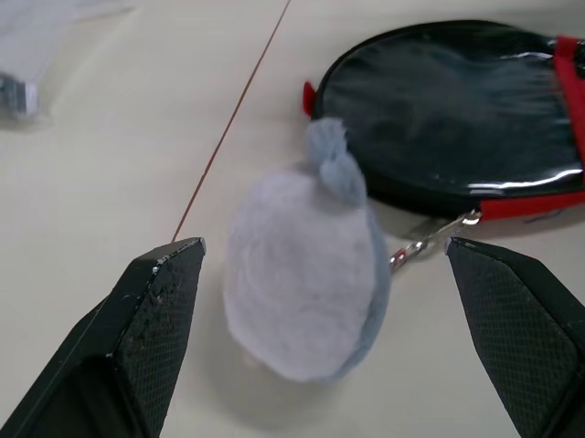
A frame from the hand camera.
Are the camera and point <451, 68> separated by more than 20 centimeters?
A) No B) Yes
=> B
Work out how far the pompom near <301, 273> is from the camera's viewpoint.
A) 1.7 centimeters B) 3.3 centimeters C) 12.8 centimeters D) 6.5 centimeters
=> C
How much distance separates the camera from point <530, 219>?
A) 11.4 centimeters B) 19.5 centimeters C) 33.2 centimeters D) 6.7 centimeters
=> B
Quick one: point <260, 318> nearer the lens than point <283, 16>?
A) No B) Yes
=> B
